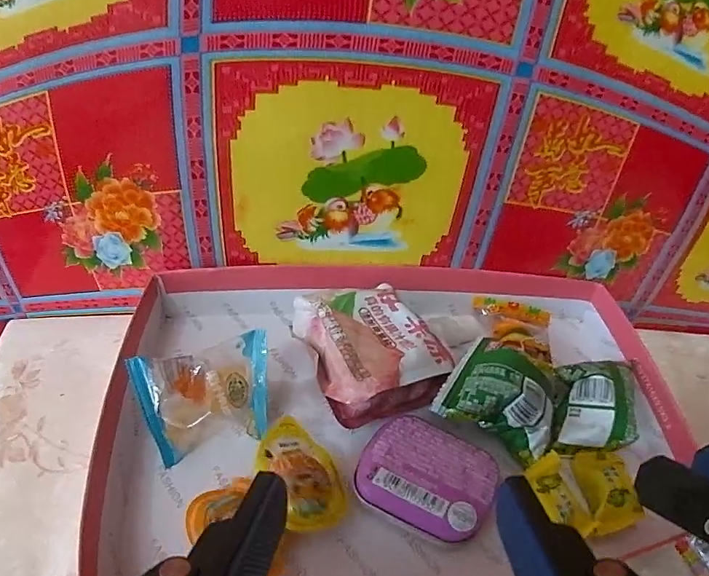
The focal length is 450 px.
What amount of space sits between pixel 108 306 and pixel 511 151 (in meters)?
0.25

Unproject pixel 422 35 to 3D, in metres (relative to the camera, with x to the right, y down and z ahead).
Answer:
(0.027, -0.111, 0.170)

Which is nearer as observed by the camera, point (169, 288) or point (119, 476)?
point (119, 476)

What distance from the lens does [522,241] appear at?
9.66 inches

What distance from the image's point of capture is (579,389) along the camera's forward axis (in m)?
0.20

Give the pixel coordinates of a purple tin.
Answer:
(426,486)

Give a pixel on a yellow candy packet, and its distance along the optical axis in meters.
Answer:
(589, 489), 0.174 meters

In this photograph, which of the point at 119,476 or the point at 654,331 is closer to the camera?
the point at 119,476

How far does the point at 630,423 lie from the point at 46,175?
1.068 feet

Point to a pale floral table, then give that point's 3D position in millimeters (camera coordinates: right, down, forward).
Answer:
(29, 453), at (-167, 73, 170)

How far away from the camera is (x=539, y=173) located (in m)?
0.22

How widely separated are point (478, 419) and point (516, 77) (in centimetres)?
15.9

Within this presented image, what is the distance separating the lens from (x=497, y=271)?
0.26 metres

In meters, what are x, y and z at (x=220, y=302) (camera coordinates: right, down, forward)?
(-0.076, 0.007, 0.246)

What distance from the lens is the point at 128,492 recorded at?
0.533ft

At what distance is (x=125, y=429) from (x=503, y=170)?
0.22 metres

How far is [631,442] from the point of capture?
0.19 meters

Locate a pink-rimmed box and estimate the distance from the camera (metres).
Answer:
(102, 453), 0.152 metres

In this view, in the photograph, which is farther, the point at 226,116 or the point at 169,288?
the point at 169,288

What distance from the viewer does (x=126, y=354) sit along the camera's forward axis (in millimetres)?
190

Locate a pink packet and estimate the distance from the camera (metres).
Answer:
(378, 344), 0.206 metres

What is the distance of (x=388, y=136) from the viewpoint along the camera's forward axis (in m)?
0.20

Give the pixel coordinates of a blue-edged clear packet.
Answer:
(204, 395)
